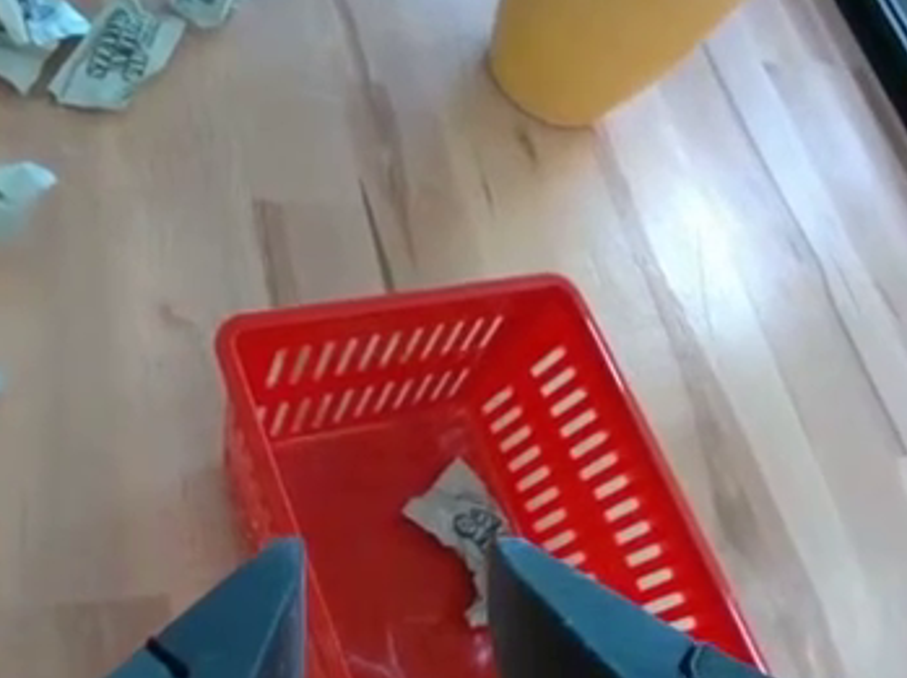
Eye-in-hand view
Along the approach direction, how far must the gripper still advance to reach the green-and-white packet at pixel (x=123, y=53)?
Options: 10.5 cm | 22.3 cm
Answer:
22.3 cm
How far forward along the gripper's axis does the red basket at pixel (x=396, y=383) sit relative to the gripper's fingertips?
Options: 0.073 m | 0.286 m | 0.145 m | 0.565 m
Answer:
0.145 m
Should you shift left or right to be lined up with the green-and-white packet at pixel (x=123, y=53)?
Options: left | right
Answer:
left
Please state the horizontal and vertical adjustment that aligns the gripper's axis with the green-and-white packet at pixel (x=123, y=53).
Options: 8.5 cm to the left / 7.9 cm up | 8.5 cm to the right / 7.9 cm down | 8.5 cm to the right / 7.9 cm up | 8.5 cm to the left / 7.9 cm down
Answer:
8.5 cm to the left / 7.9 cm up
